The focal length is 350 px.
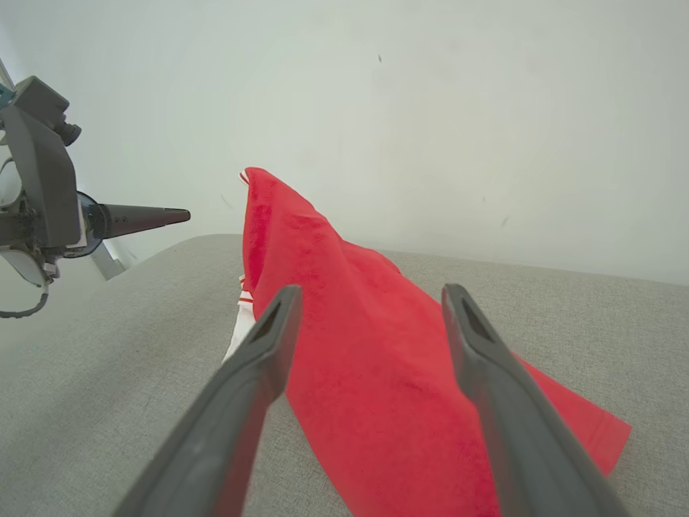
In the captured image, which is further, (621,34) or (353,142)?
(353,142)

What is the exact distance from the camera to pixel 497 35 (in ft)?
1.329

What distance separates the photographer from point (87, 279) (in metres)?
1.030

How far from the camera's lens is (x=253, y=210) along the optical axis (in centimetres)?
35.2

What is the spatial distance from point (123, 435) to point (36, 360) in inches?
8.23

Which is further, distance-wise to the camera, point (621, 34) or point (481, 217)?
point (481, 217)

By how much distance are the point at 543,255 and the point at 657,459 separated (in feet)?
1.192

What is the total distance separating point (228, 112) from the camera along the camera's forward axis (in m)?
0.655

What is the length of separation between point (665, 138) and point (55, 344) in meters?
0.759

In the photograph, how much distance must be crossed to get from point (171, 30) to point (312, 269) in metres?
0.576

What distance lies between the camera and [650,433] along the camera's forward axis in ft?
0.665

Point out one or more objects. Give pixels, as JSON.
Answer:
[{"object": "red cloth", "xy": [369, 359]}]

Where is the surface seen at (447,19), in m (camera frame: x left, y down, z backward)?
(-0.128, -0.300, -0.423)

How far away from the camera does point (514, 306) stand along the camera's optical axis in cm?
33.1

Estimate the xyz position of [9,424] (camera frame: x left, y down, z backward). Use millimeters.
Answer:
(312, 155, -343)

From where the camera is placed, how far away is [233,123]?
0.661 m

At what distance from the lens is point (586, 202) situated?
44.5 cm

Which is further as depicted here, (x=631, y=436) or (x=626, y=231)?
(x=626, y=231)
